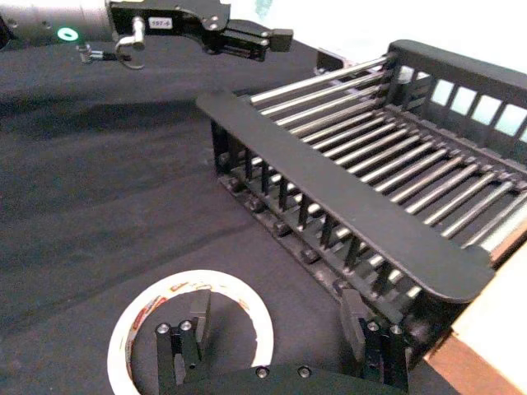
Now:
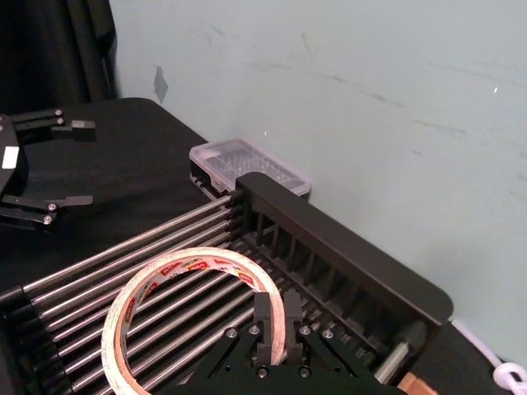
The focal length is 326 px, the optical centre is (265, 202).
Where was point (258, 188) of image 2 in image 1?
[414, 49]
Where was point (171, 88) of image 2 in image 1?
[277, 2]
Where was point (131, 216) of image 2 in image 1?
hidden
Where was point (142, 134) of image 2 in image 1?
hidden
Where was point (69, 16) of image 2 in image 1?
out of view
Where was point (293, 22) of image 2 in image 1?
out of view
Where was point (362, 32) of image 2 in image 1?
out of view
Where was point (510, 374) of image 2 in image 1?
out of view
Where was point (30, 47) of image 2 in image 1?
out of view
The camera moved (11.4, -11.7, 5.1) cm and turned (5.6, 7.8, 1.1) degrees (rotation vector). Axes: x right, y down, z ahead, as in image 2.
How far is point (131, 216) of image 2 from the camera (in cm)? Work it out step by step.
In image 1: hidden, so can't triangulate
Depth ≈ 41.1 cm
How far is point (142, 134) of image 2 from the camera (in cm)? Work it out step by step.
In image 1: hidden, so can't triangulate
Depth ≈ 59.8 cm
